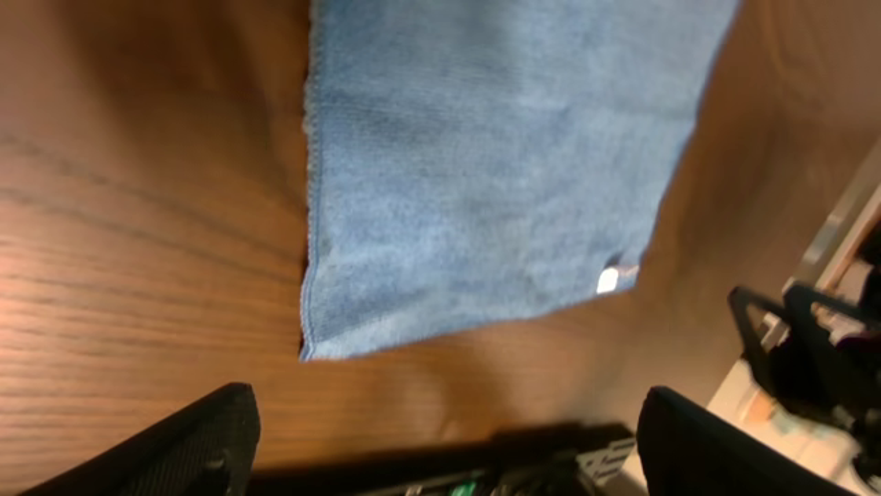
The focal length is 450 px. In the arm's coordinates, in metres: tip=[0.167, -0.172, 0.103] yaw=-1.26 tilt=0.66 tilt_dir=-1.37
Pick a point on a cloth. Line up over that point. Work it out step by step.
Cloth: pixel (503, 109)
Where the gripper would land: (262, 219)
Offset right in the image: about 0.122 m
Offset up in the image: about 0.026 m
Image right, in the arm's axes = (cos(yaw), sin(yaw)) = (cos(-1.26), sin(-1.26)) = (0.306, -0.952)
Image up, in the arm's axes = (-sin(yaw), cos(yaw)) = (0.952, 0.306)
Move = offset right * image right + offset up * image up = 0.122 * (0.306, -0.952) + 0.026 * (0.952, 0.306) = (0.062, -0.108) m
Target = tip + move = (0.167, -0.172) + (0.062, -0.108) = (0.229, -0.280) m
Length of the move = sqrt(0.062^2 + (-0.108)^2) = 0.125 m
Lined up before moving (within 0.02 m)? 0.125 >= 0.02, so no
